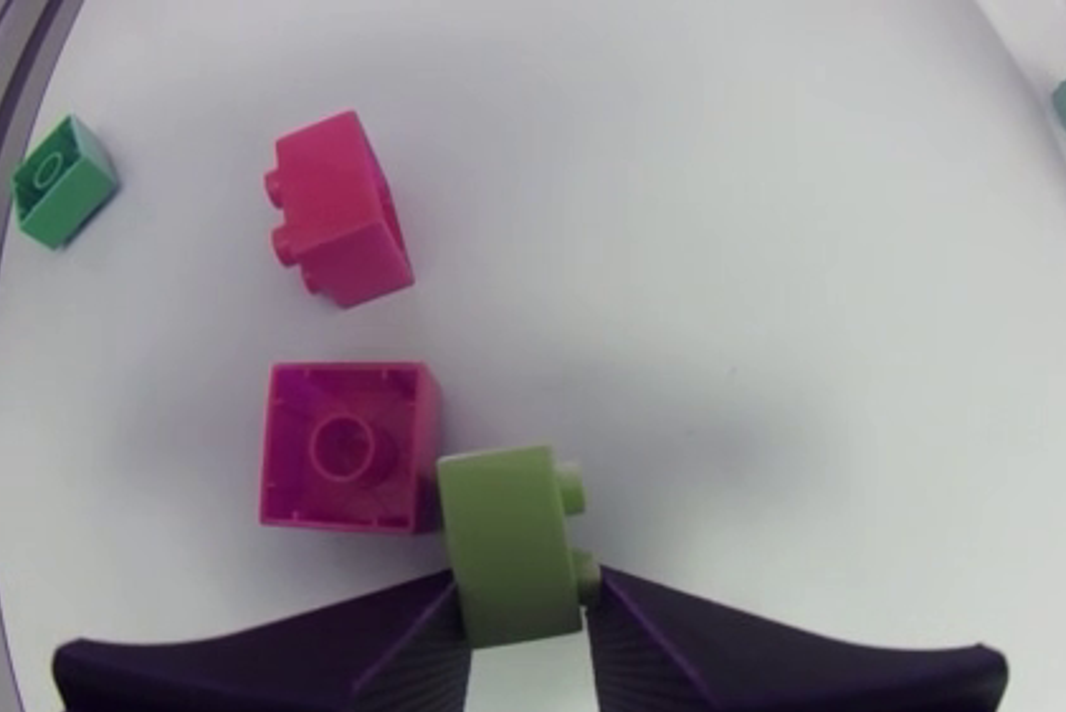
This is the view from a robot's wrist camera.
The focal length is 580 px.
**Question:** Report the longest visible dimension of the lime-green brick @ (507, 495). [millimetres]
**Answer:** Probably 32 millimetres.

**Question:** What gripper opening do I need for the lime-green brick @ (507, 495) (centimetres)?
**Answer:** Probably around 1.9 centimetres.

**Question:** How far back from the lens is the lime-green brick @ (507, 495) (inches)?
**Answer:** The depth is 3.6 inches.

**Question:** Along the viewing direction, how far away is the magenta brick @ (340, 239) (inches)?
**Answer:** About 4.0 inches from the camera.

